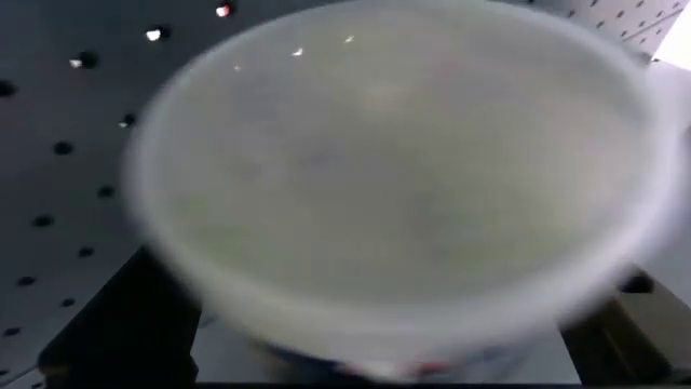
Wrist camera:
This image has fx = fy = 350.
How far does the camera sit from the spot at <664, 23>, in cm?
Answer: 36.4
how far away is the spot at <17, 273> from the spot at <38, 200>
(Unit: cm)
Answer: 4.5
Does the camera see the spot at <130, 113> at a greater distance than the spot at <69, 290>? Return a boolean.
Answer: False
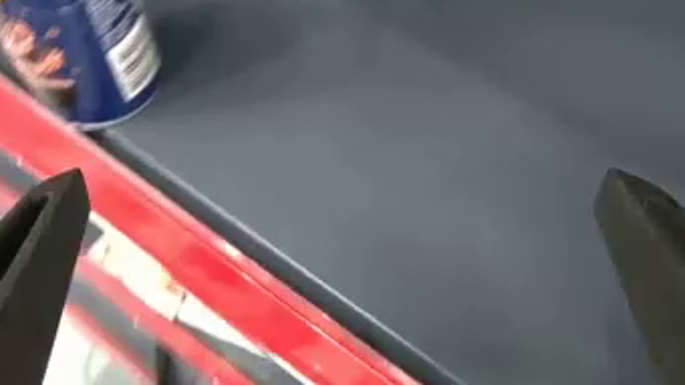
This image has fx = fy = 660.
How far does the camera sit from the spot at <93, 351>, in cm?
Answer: 115.4
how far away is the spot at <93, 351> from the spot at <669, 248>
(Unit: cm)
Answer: 119.5
